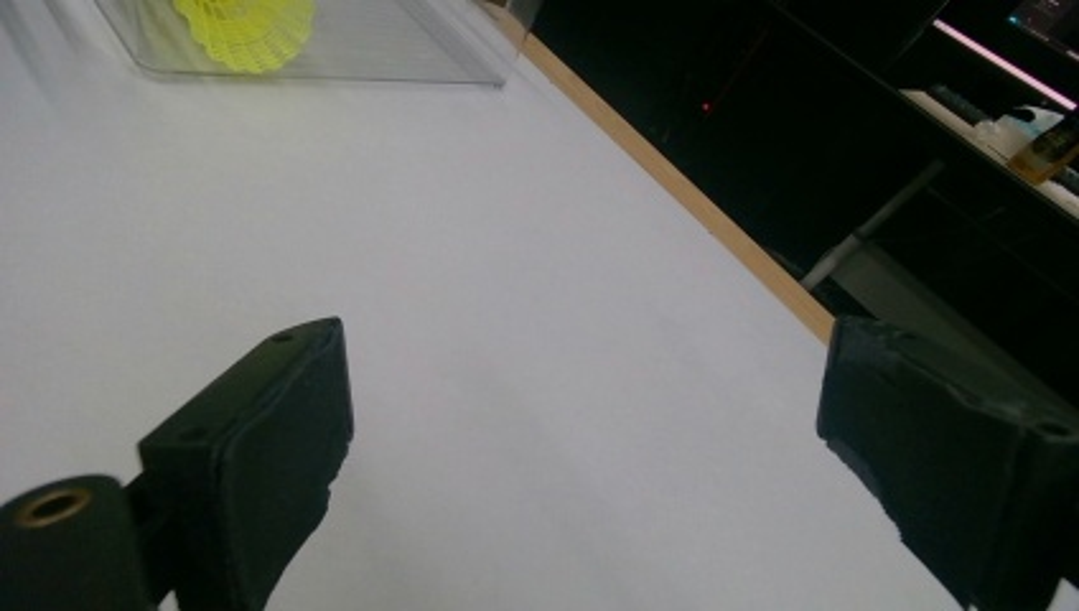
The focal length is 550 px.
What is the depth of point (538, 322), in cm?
27.6
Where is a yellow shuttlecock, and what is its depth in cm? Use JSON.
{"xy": [253, 31], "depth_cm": 28.2}
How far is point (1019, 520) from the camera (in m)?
0.062
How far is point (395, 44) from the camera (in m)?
0.343
